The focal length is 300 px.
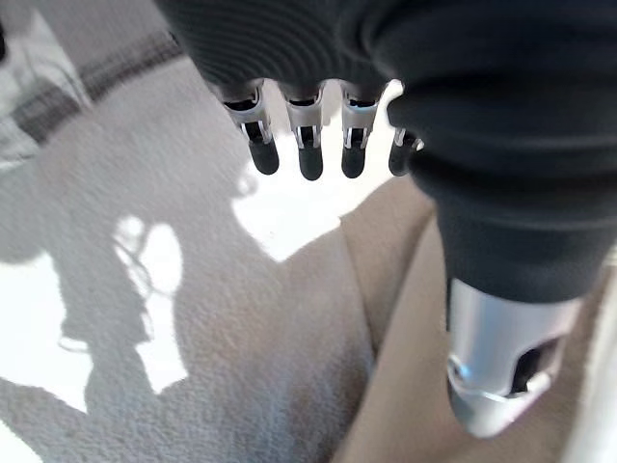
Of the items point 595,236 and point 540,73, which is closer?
point 540,73

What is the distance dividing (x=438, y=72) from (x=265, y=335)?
12.13 inches

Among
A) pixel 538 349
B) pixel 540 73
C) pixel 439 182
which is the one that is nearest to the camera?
pixel 540 73

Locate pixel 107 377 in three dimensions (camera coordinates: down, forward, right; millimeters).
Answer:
(127, 298, -205)

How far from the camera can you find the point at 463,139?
0.221 feet

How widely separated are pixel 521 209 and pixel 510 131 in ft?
0.058

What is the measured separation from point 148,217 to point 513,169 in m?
0.349

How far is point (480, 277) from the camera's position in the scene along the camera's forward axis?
11.1cm

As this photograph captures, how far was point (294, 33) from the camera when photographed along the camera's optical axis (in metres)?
0.079

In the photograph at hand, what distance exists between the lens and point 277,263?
0.350 meters

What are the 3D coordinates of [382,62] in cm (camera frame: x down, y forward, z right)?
(-4.6, 7.5, 1.7)

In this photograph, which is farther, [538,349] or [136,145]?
[136,145]

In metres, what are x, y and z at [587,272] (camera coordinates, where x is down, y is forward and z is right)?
(0.008, 0.096, 0.087)

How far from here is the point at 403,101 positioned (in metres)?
0.075

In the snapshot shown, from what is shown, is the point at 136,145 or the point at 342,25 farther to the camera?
the point at 136,145

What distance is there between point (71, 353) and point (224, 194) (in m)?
0.220

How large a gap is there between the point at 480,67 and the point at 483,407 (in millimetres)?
146

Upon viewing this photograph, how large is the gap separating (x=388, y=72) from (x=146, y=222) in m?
0.325

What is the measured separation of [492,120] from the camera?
0.200 feet

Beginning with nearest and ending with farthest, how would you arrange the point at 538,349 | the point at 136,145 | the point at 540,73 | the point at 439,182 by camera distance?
the point at 540,73
the point at 439,182
the point at 538,349
the point at 136,145

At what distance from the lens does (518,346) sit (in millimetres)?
119

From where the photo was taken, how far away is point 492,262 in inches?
3.93

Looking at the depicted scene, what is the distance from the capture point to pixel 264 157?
191mm
